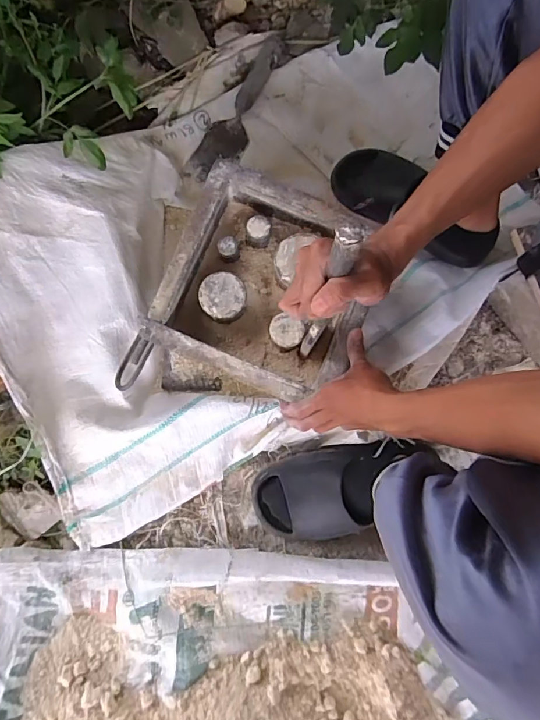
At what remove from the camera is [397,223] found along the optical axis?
39.6 cm

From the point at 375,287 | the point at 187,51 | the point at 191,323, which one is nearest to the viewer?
the point at 375,287

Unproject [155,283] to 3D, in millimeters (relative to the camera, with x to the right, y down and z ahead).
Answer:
(-169, -115, 656)

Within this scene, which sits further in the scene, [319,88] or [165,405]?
[319,88]

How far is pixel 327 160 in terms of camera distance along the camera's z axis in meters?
0.697

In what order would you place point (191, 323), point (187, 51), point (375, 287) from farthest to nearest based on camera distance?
1. point (187, 51)
2. point (191, 323)
3. point (375, 287)

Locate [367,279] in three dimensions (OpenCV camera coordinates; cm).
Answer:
(7.8, -6.6, 35.9)

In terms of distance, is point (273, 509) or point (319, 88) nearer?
point (273, 509)

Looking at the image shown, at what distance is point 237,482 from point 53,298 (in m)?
0.352

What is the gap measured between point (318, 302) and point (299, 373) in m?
0.236

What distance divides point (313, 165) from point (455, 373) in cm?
38.7

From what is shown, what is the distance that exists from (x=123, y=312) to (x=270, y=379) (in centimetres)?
22.8

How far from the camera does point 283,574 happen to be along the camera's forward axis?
24.14 inches

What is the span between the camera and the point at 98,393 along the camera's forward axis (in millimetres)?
630

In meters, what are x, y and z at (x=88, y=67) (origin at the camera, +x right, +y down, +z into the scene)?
(-0.290, -0.466, 0.676)

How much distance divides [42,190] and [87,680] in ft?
2.069

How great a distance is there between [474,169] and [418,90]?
421 millimetres

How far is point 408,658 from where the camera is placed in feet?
2.052

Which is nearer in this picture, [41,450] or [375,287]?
[375,287]

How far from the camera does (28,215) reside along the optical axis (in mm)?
551

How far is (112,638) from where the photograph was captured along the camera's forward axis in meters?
0.642

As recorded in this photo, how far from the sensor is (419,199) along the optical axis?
387 mm

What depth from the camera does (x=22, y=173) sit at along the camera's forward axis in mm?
537
